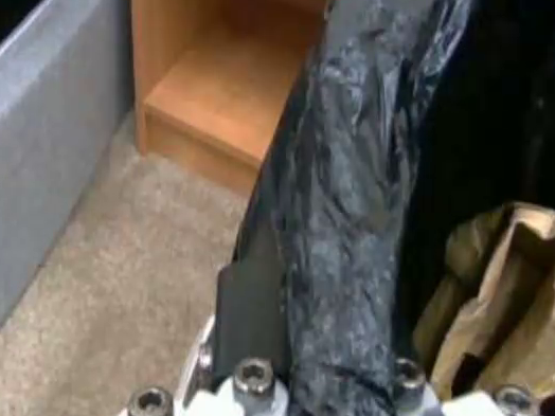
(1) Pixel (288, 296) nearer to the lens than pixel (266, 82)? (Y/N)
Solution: Y
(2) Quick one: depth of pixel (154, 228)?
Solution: Estimated at 0.641 m.
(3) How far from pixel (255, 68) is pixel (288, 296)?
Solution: Straight line: 0.659 m.
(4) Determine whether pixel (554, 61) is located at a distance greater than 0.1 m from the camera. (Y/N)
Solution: Y
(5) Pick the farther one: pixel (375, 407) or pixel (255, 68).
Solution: Pixel (255, 68) is further away.
